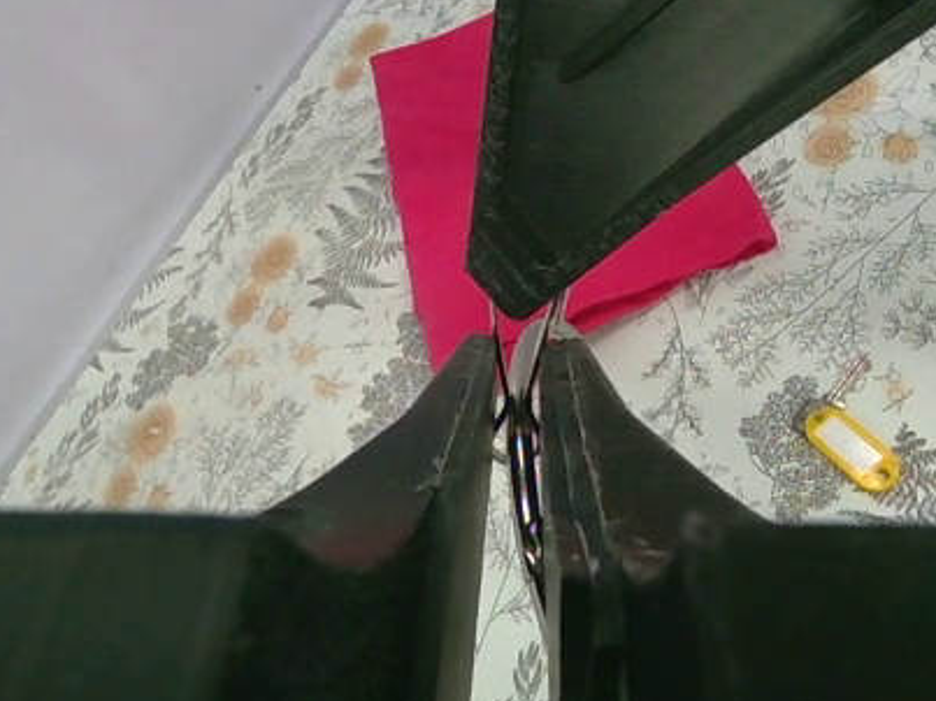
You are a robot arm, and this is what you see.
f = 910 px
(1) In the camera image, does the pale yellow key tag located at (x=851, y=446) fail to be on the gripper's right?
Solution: no
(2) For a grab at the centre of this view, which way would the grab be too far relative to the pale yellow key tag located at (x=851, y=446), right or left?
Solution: left
